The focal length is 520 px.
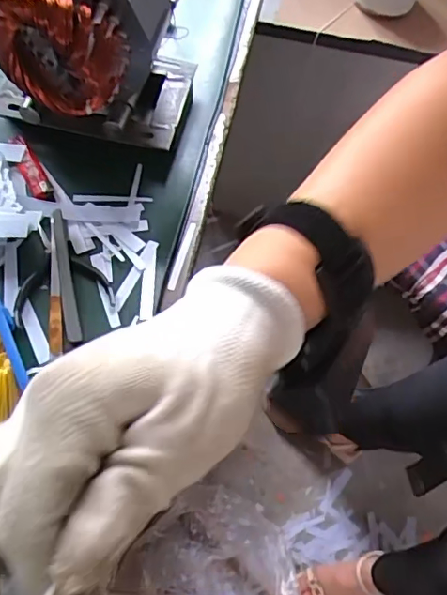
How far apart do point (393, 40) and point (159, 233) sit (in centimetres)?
72.1

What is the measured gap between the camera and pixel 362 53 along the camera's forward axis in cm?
98.1

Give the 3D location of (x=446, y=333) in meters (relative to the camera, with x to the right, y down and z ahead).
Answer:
(0.359, 0.058, 0.840)

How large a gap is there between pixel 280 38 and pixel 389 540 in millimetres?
1052

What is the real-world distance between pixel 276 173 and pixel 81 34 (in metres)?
0.88

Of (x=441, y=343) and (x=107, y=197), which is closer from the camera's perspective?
(x=107, y=197)

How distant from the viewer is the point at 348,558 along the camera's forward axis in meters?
1.15

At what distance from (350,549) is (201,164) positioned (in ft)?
3.15

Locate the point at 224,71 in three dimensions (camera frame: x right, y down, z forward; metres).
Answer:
(0.002, -0.283, 0.649)

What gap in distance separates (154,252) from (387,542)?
950 mm

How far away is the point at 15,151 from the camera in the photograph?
0.55 meters

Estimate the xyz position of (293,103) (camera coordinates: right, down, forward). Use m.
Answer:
(0.146, -0.405, 1.081)

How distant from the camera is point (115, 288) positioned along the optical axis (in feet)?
1.61

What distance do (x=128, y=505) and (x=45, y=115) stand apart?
469 millimetres

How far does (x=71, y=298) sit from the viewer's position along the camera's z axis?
0.48 metres

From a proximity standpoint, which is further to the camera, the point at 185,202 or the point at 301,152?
the point at 301,152

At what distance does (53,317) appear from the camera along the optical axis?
18.53 inches

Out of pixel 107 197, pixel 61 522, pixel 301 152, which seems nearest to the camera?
pixel 61 522

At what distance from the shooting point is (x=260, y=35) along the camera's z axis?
0.95 metres

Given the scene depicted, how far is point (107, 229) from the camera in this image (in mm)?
517

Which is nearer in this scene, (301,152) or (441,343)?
(441,343)

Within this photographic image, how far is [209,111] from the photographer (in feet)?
2.02

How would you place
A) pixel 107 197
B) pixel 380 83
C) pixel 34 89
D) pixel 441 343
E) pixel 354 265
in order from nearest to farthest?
pixel 354 265 < pixel 34 89 < pixel 107 197 < pixel 441 343 < pixel 380 83
